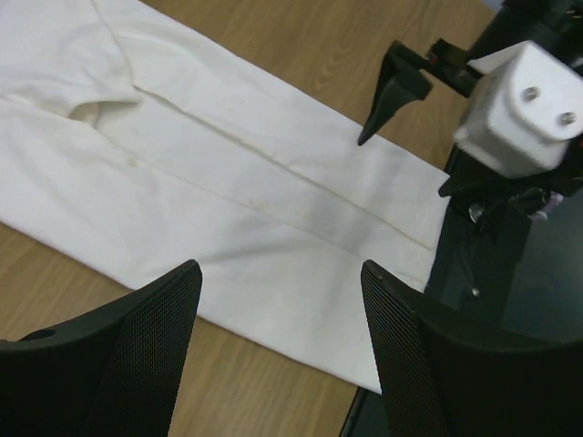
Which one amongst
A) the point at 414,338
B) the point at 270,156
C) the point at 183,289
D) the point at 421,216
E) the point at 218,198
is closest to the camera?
the point at 414,338

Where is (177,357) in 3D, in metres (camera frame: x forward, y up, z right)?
(0.120, -0.046, -0.040)

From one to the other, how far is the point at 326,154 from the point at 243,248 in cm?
14.5

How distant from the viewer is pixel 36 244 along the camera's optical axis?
0.989 feet

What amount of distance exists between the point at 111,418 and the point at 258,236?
282mm

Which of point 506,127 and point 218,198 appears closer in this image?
point 506,127

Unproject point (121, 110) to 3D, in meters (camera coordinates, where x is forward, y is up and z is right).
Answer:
(0.350, 0.111, -0.170)

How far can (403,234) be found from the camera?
0.41 meters

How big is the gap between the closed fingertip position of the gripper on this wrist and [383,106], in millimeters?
165

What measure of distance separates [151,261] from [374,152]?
0.28 metres

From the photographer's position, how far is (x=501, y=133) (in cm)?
15.2

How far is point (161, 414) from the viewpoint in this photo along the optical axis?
0.352ft

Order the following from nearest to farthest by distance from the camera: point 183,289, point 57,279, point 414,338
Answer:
point 414,338 → point 183,289 → point 57,279

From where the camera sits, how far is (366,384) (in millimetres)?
348

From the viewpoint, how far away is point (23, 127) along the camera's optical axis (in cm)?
32.1

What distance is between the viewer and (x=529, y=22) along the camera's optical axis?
0.20 meters

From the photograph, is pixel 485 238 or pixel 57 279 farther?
pixel 485 238

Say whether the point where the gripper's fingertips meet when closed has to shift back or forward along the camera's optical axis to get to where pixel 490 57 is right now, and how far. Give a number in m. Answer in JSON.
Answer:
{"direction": "forward", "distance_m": 0.049}

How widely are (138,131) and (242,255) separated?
0.16m

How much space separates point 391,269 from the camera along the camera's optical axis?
0.39m

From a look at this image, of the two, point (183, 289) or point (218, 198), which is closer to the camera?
point (183, 289)

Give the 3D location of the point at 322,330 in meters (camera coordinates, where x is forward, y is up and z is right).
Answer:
(0.353, -0.107, 0.028)

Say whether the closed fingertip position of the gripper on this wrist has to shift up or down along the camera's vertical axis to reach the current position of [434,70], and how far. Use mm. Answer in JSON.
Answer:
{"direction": "up", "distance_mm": 125}

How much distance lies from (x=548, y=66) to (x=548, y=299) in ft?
1.30

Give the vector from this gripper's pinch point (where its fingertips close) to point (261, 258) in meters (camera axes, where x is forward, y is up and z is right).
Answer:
(0.206, -0.016, -0.025)

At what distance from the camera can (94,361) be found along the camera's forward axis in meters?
0.07

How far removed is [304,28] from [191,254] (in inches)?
12.29
